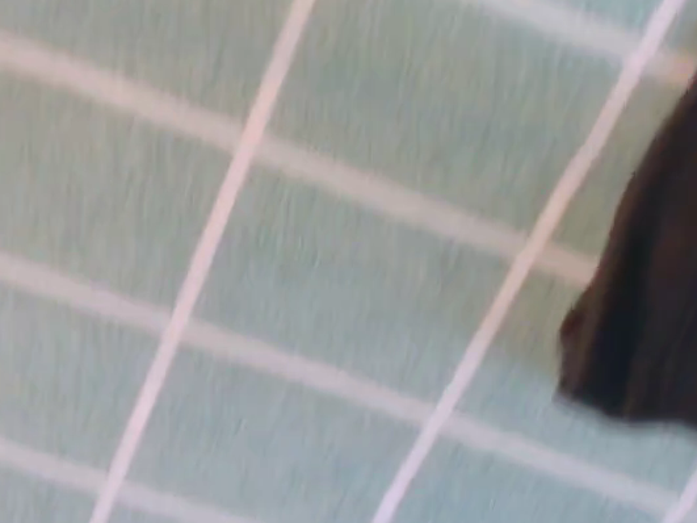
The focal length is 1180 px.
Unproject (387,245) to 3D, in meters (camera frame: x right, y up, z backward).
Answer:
(0.006, 0.003, -0.188)

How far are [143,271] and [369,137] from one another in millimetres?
45

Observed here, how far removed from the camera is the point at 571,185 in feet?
0.585

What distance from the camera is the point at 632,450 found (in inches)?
8.04

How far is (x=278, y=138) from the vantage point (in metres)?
0.180

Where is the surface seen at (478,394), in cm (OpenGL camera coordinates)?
(2.2, -2.3, -20.2)

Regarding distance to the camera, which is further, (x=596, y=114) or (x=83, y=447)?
(x=83, y=447)

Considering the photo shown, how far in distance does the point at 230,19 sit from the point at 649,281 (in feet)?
0.248

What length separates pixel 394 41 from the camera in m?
0.170

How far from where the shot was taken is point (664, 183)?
0.176 metres

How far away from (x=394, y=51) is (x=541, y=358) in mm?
59

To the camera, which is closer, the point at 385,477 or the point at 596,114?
the point at 596,114

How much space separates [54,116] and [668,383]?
4.18 inches

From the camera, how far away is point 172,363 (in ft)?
0.678

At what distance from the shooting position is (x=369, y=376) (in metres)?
0.203

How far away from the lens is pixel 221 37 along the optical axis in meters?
0.173

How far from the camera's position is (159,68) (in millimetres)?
177

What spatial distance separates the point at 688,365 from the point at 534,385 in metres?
0.026

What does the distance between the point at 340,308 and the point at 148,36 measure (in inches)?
2.08

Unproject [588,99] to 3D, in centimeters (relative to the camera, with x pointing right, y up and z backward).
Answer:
(3.5, 2.4, -17.0)
